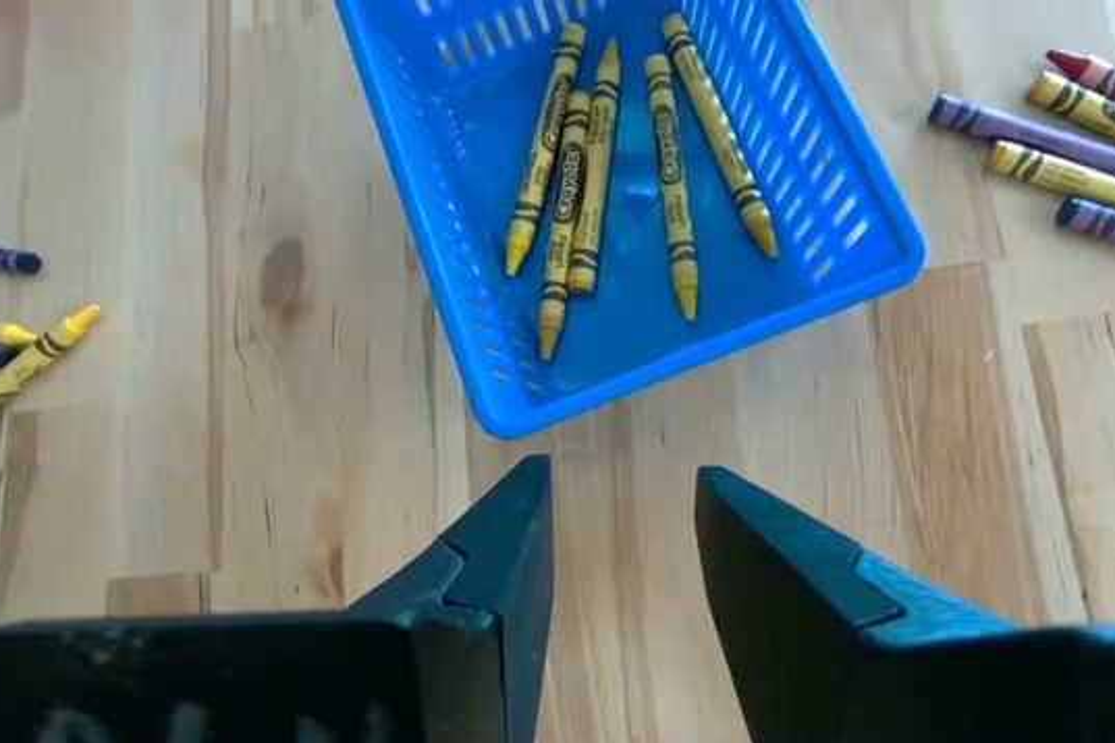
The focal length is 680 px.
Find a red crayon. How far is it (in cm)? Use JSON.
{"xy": [1097, 73], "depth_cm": 20.7}
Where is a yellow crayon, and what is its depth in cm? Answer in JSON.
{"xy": [55, 343], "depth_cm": 24.6}
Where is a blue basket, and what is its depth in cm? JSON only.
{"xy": [451, 54], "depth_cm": 23.2}
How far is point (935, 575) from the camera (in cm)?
19.4
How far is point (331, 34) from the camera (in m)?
0.260
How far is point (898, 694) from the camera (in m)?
0.053
